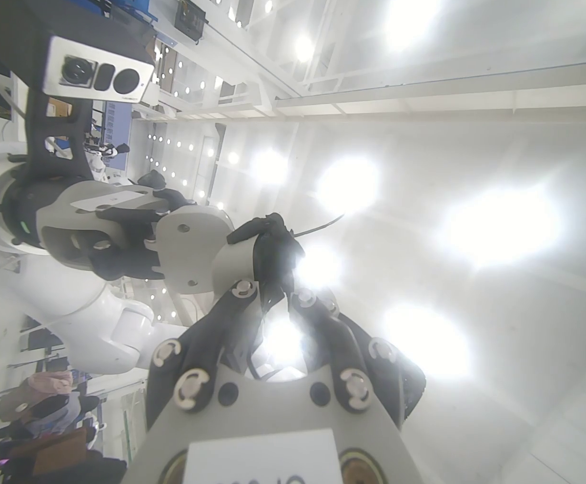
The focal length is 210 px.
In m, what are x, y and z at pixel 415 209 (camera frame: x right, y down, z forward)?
(1.896, -0.515, 3.484)

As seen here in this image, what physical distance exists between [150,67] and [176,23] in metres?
5.778

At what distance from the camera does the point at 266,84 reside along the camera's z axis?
16.088ft

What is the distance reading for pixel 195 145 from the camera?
6136mm

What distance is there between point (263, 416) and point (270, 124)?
19.421 feet

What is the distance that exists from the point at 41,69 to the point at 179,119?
7.732 metres

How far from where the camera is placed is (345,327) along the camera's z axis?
0.081 m

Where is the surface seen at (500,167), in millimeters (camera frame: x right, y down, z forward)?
(2652, -961, 2929)

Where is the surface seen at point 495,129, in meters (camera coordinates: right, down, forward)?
(2.641, -1.476, 2.990)

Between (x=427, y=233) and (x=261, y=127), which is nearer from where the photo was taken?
(x=427, y=233)

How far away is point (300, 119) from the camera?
15.698 feet

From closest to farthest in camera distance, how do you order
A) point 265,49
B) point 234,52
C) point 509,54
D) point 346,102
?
point 509,54, point 346,102, point 234,52, point 265,49

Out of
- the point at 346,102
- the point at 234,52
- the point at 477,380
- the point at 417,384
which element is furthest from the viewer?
the point at 234,52

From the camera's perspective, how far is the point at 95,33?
0.102 m

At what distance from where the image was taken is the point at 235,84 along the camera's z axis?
4879mm

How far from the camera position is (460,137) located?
3.198 m

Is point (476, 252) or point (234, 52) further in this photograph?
point (234, 52)

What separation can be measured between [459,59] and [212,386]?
15.348ft

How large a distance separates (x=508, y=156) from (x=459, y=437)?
4.052 m

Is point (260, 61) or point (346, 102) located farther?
point (260, 61)

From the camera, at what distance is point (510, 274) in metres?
3.101

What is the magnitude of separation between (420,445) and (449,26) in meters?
6.344

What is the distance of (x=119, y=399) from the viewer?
455.3 cm
